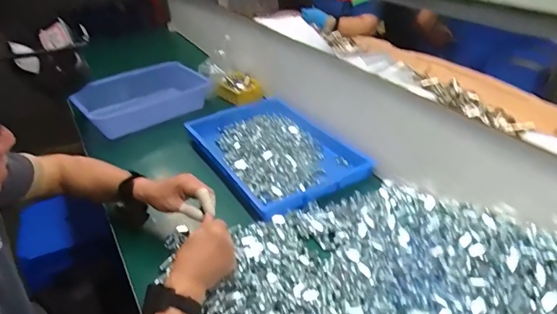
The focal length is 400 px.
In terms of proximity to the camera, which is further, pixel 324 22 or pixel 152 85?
pixel 324 22

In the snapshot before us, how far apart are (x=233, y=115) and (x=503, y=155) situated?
0.66m

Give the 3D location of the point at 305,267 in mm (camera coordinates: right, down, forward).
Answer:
(46, 186, 682)

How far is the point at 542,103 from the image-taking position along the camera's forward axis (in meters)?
1.18

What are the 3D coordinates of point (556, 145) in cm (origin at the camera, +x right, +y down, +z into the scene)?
(51.1, -2.1, 74.7)

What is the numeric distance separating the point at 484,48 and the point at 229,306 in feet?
8.21

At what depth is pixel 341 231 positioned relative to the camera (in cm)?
75.7

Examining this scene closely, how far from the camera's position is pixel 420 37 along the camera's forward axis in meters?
2.35

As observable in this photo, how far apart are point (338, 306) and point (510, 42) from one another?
244.9 centimetres

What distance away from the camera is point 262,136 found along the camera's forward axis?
41.33 inches

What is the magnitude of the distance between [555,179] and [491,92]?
56.0 cm

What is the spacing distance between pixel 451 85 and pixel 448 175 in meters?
0.45

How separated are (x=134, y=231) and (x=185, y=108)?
1.463 ft

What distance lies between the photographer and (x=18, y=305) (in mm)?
628

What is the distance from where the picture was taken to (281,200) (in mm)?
827

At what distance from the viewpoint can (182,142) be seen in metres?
1.18

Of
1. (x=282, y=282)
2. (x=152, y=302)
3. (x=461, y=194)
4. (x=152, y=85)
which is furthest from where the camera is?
(x=152, y=85)

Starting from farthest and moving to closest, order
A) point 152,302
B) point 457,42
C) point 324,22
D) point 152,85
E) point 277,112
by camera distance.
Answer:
point 457,42 → point 324,22 → point 152,85 → point 277,112 → point 152,302

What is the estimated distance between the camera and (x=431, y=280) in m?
0.62

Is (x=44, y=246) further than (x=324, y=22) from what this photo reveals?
No

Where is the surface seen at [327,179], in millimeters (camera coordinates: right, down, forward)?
(108, 49, 895)

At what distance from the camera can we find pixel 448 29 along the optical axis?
253.5 cm
